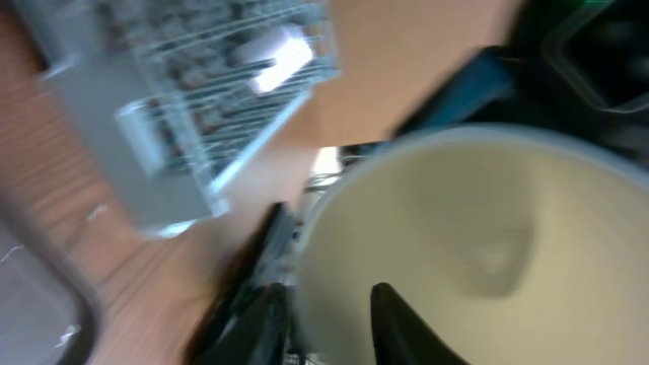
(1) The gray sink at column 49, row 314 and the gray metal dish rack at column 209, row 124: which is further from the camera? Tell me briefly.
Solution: That's the gray metal dish rack.
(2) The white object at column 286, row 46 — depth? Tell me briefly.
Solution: Depth: 17.3 in.
